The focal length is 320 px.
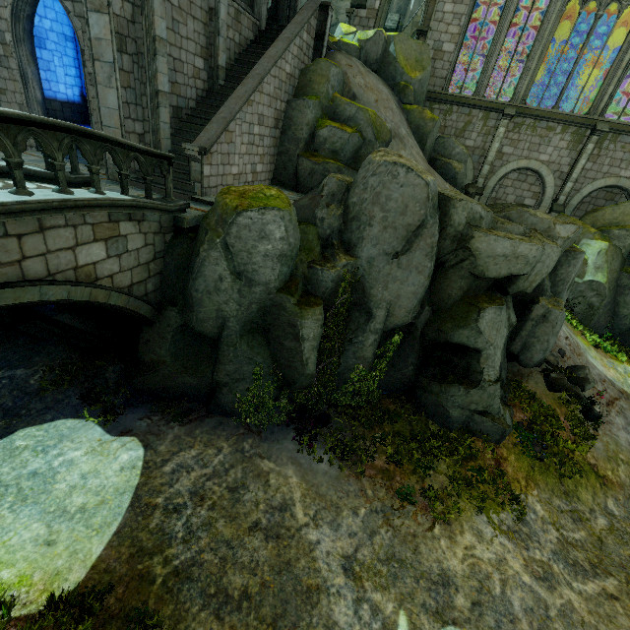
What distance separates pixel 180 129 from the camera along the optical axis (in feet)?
36.1

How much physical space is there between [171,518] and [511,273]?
456 inches

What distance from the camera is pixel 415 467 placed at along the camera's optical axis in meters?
9.88

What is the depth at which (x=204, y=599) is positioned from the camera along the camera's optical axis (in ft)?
20.3

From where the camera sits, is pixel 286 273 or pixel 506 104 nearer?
pixel 286 273

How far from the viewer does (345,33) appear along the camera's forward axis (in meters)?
18.2

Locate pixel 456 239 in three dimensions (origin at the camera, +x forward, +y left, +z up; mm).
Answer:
(9781, -4386, 2338)

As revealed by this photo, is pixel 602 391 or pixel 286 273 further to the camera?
pixel 602 391

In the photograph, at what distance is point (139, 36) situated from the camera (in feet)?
28.9

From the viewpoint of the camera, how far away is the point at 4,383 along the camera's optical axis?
9867 mm

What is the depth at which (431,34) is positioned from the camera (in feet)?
61.3

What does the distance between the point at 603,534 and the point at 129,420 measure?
14.8 metres

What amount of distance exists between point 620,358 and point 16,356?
27.0 meters

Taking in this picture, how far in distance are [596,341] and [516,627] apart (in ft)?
48.0

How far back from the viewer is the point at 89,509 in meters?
7.23

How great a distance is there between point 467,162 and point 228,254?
705 inches

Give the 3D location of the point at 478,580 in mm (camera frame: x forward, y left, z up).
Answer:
(7594, -3951, -6395)

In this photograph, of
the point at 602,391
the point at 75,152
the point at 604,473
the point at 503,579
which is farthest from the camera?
the point at 602,391

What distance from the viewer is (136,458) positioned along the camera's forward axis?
28.4ft

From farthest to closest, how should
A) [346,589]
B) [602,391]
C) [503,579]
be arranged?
[602,391], [503,579], [346,589]

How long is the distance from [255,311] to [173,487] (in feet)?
16.4

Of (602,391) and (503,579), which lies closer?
(503,579)

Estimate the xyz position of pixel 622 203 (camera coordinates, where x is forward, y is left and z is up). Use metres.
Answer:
(18.00, -17.58, 6.38)
